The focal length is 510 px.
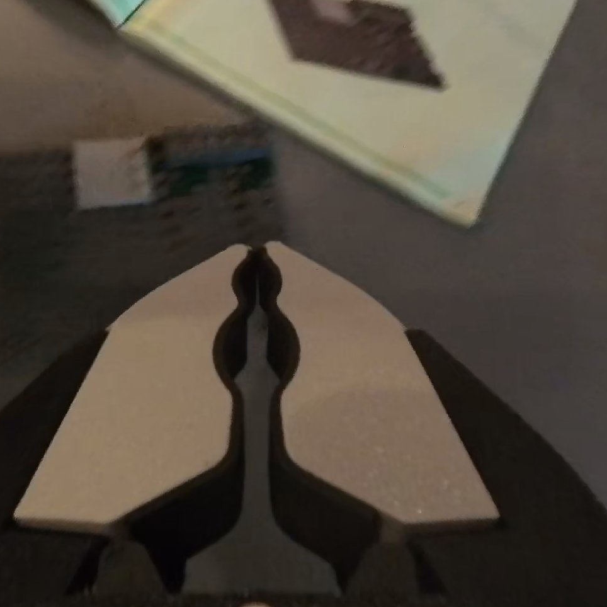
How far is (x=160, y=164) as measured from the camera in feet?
0.730

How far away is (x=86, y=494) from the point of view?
0.065 meters

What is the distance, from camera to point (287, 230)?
9.17 inches

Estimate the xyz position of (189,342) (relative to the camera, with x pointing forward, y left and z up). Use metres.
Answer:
(0.092, 0.021, -0.007)

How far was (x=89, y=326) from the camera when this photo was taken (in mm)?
199

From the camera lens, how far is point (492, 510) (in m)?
0.069

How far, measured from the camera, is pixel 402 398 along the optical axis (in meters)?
0.084

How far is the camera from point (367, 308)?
103 mm

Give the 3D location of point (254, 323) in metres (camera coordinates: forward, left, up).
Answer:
(0.215, 0.022, -0.008)

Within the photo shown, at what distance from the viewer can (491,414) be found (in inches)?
3.24

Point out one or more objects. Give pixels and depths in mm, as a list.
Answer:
- baseplate (44, 233): 206 mm
- light plate (109, 171): 216 mm
